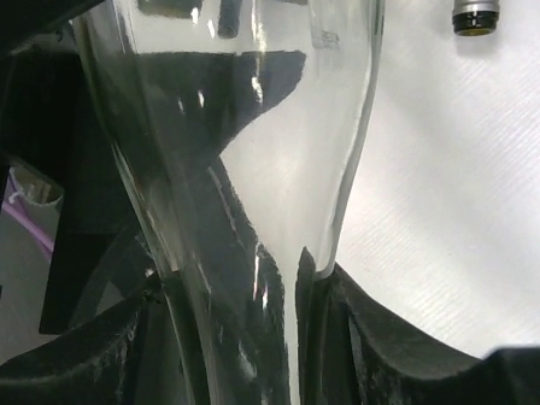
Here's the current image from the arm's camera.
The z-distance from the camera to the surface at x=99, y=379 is 70 mm.
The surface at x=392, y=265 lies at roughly 389 mm from the camera.
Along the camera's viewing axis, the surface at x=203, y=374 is 125 mm out.
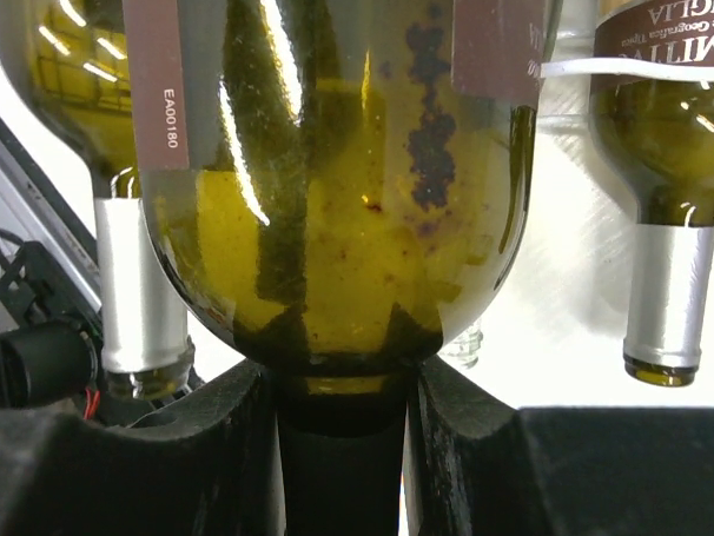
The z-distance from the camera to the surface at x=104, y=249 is 151 mm.
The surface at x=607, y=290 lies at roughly 241 mm from the camera.
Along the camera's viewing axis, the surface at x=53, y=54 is 128 mm out.
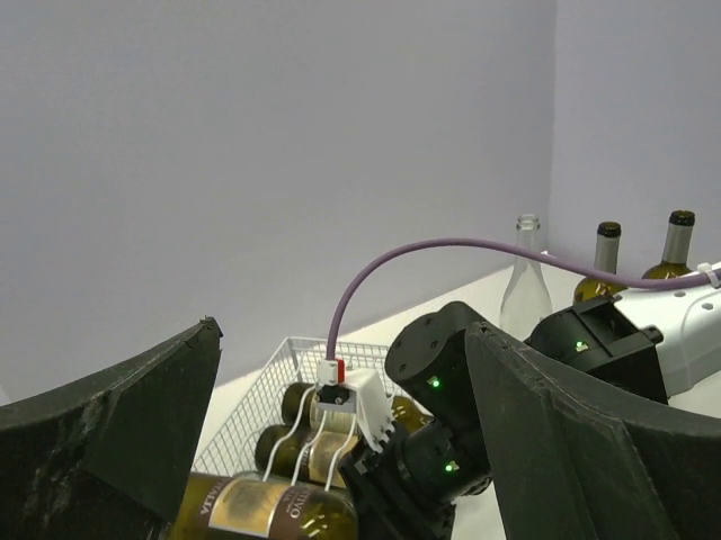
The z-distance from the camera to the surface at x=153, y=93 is 658 mm.
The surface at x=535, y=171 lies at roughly 1068 mm from the camera.
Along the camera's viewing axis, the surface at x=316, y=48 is 740 mm out.
